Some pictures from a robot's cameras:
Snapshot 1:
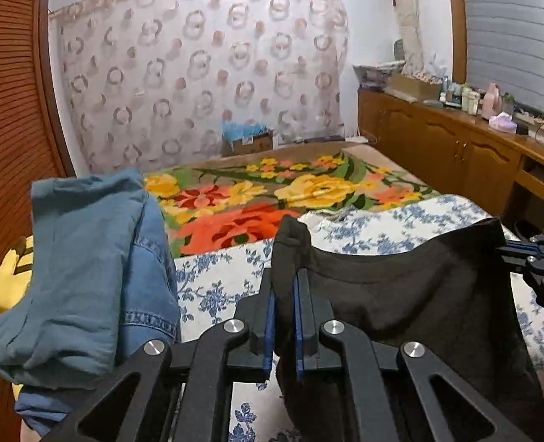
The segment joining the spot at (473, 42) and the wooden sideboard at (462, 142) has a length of 32.8 in.
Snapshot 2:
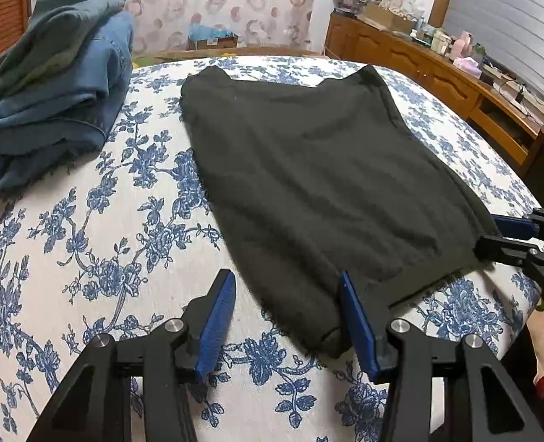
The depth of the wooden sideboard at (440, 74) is 40.1 in.
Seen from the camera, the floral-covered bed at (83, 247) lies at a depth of 4.9 in.
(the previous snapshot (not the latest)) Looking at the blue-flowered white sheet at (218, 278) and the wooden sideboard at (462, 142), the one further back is the wooden sideboard.
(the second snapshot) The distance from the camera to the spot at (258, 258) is 5.2 in.
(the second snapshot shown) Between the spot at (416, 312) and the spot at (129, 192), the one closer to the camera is the spot at (416, 312).
